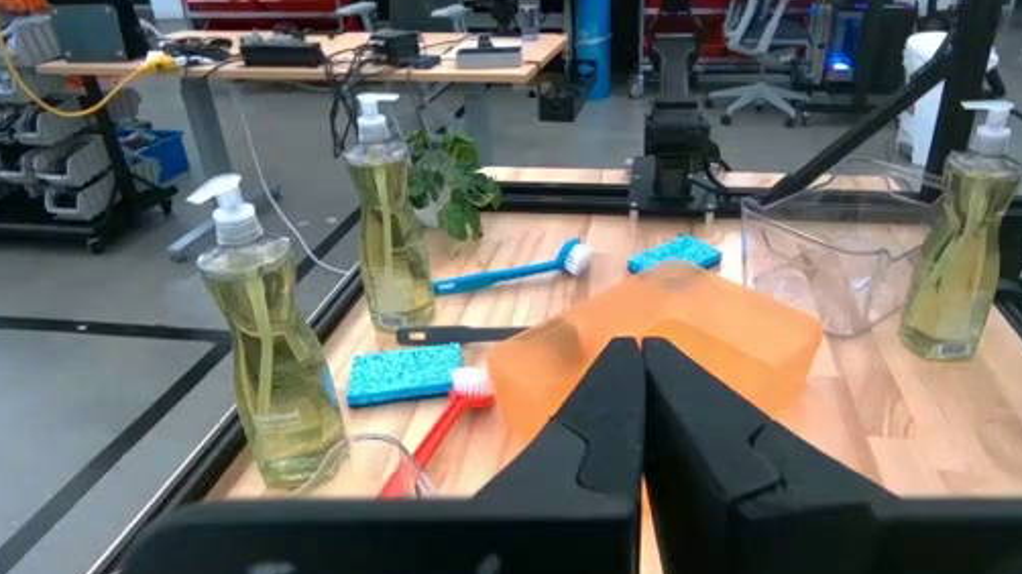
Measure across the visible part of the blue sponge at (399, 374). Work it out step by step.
Real span ~ 10.1 cm
Endpoints: (348, 381), (457, 367)
Apparent span = sqrt((457 - 348)**2 + (381 - 367)**2) = 110 px
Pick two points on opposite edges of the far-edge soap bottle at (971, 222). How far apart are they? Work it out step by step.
Real span ~ 25.2 cm
Endpoints: (932, 360), (1007, 102)
Apparent span = sqrt((1007 - 932)**2 + (360 - 102)**2) = 269 px
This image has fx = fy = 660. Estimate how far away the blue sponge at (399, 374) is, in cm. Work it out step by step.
Distance from the camera = focal length * real span / apparent span = 660 * 10.1 / 110 = 60.6 cm
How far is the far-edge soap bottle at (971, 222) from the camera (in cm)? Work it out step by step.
Distance from the camera = focal length * real span / apparent span = 660 * 25.2 / 269 = 61.8 cm
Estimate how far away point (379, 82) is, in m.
2.189
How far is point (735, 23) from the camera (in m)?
4.067
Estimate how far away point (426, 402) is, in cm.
60.4
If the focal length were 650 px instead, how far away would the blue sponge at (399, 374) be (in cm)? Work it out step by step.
Distance from the camera = focal length * real span / apparent span = 650 * 10.1 / 110 = 59.7 cm
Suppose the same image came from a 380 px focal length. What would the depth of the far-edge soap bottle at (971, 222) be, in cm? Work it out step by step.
Distance from the camera = focal length * real span / apparent span = 380 * 25.2 / 269 = 35.6 cm
